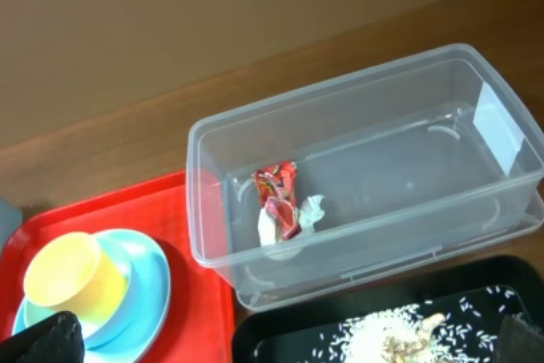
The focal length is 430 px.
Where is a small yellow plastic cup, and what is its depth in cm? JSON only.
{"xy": [75, 282], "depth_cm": 39.7}
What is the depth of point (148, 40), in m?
0.628
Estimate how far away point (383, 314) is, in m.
0.398
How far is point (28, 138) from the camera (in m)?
0.710
